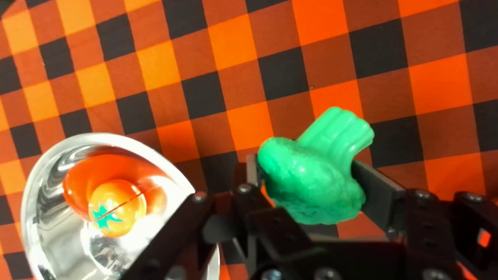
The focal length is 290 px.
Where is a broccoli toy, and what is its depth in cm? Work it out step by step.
Location: (311, 179)
Opposite edges: (304, 131), (348, 219)
Size in the image = sqrt((348 - 304)^2 + (219 - 131)^2) = 98 px
Actual size: about 4.8 cm
Distance from the camera = focal length * actual size / size in the image = 290 * 4.8 / 98 = 14.2 cm
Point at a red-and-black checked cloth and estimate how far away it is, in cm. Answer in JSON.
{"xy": [163, 74], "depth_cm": 28.9}
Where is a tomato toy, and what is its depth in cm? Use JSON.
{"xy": [117, 209], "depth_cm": 28.2}
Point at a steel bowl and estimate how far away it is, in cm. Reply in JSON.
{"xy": [33, 217], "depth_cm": 27.2}
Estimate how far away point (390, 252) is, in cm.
9.2
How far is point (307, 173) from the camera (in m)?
0.131
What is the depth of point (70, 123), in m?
0.328
